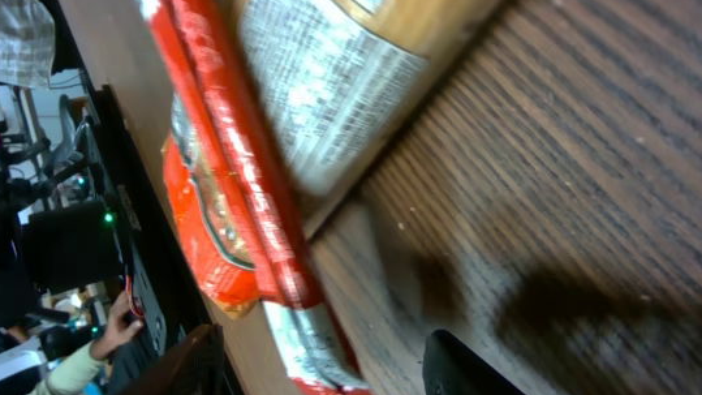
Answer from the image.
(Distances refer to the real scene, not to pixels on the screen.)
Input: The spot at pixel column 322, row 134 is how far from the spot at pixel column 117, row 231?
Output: approx. 28.0 cm
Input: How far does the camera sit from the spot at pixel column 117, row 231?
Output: approx. 31.2 cm
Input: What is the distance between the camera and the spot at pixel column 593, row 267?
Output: approx. 7.9 cm
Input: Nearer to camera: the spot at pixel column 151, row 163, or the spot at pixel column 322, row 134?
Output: the spot at pixel column 322, row 134
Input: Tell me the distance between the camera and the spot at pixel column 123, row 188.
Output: approx. 32.4 cm
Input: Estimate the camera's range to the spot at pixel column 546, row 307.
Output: approx. 8.9 cm
